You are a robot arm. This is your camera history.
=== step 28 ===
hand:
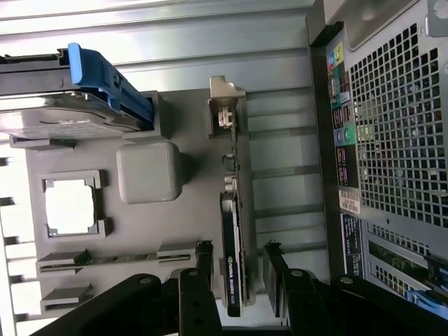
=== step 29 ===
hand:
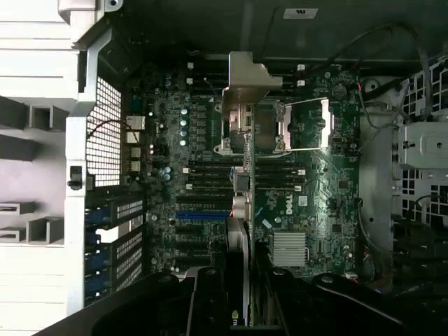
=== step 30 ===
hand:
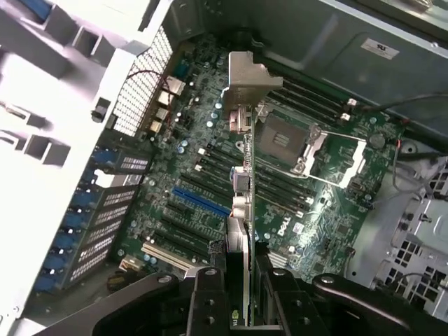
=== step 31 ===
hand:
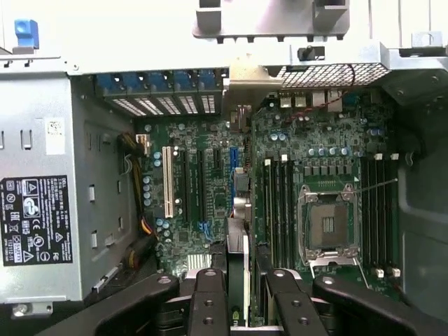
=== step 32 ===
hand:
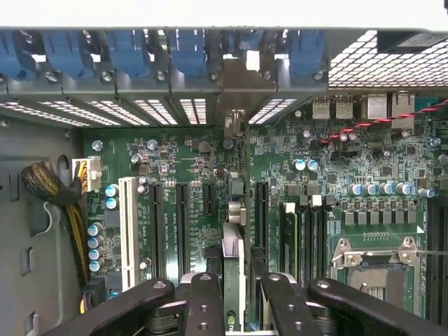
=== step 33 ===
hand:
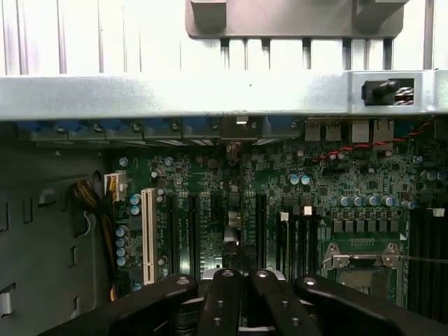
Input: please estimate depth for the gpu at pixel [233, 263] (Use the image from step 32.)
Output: 130mm.
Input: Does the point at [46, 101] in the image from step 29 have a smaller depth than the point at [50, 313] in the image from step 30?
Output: No.
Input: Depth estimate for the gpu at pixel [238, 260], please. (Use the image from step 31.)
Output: 133mm.
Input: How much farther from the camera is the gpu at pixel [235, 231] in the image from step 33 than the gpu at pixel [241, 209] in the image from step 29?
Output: 95mm.
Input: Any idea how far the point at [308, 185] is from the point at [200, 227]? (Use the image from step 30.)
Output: 149mm.
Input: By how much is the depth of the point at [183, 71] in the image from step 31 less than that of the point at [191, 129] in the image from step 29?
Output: 147mm.
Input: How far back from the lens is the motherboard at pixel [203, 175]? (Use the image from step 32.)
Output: 213mm.
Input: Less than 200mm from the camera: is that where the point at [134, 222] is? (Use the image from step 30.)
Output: No.
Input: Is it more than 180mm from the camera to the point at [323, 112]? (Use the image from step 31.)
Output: Yes.
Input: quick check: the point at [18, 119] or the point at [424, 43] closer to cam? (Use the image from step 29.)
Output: The point at [424, 43].
